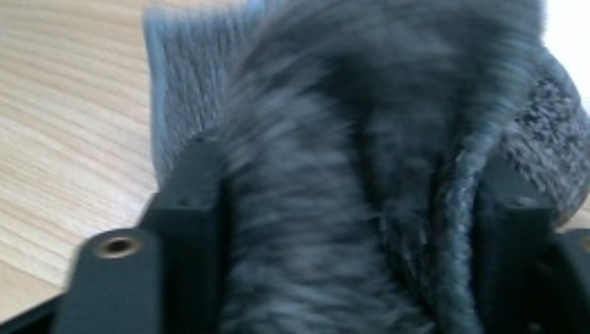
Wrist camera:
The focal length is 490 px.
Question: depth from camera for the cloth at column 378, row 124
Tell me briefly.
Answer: The z-distance from the camera to the cloth at column 378, row 124 is 8.8 cm.

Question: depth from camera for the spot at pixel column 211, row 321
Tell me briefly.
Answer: The z-distance from the camera to the spot at pixel column 211, row 321 is 8.1 cm.

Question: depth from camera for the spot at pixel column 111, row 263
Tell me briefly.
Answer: The z-distance from the camera to the spot at pixel column 111, row 263 is 6.5 cm.

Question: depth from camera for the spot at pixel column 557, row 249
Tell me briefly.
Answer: The z-distance from the camera to the spot at pixel column 557, row 249 is 7.0 cm.

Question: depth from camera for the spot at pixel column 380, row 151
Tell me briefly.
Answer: The z-distance from the camera to the spot at pixel column 380, row 151 is 8.8 cm.

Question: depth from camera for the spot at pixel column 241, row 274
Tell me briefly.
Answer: The z-distance from the camera to the spot at pixel column 241, row 274 is 8.4 cm.

